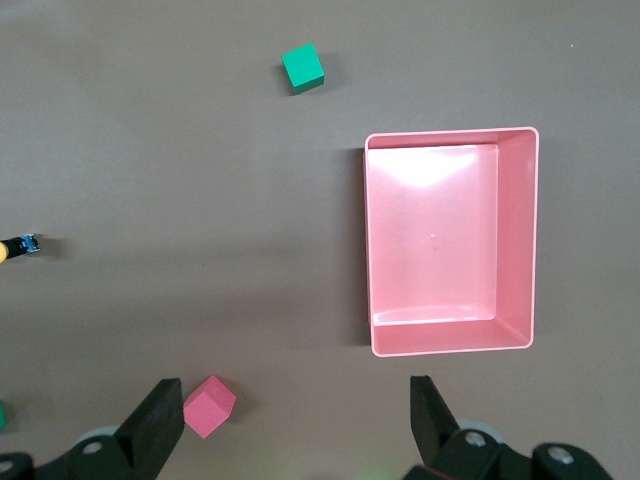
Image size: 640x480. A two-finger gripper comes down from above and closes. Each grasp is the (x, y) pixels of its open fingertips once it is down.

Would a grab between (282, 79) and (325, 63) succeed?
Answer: Yes

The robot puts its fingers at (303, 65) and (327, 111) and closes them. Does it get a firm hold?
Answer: No

